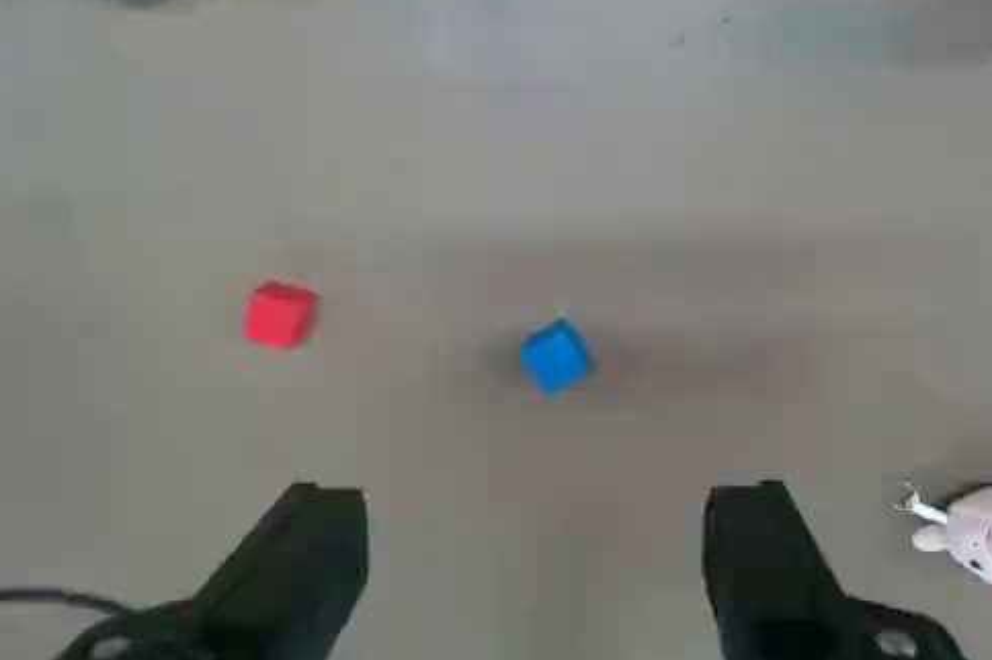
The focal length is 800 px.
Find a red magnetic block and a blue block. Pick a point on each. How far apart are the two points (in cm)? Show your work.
Red magnetic block: pixel (283, 310), depth ≈ 54.6 cm
Blue block: pixel (556, 357), depth ≈ 55.7 cm
Gap in the image plane ≈ 19.1 cm
Depth gap = 55.7 - 54.6 = 1.1 cm
Straight-line distance = sqrt(gap in the image plane^2 + depth gap^2) = sqrt(19.1^2 + 1.1^2) = 19.1 cm
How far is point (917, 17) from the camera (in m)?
0.551
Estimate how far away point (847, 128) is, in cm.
56.5
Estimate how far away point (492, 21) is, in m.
0.552
